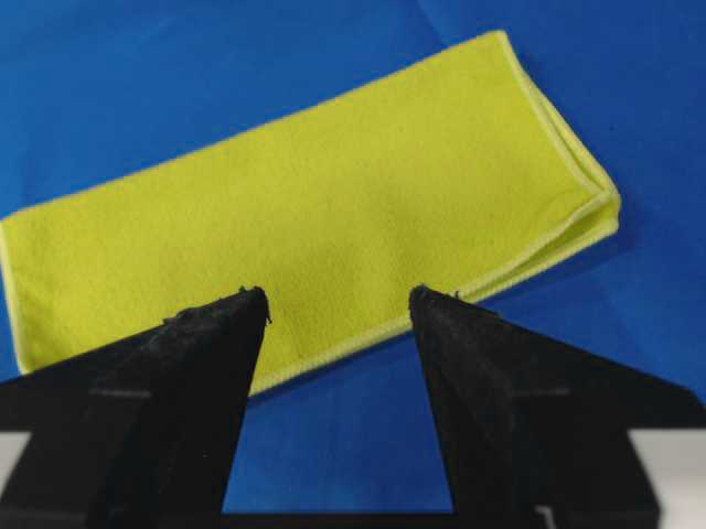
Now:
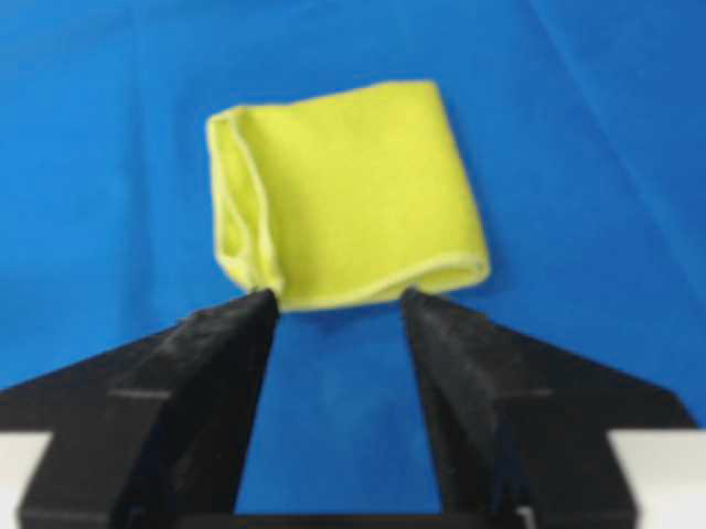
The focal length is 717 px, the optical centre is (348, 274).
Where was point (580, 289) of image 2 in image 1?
hidden
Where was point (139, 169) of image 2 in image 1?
out of view
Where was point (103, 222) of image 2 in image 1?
out of view
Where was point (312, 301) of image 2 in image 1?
hidden
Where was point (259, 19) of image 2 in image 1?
[114, 54]
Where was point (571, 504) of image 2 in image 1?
on the gripper
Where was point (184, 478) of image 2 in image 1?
on the gripper
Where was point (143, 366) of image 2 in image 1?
on the gripper
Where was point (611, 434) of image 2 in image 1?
on the gripper
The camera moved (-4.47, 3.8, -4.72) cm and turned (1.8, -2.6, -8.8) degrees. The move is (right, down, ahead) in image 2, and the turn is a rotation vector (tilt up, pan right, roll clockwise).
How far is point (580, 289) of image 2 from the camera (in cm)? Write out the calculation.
Same point in image 1: hidden, so can't triangulate
Depth by eye ≈ 37.0 cm
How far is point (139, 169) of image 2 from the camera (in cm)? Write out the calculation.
Same point in image 1: out of view, so can't triangulate
Depth by eye ≈ 45.6 cm
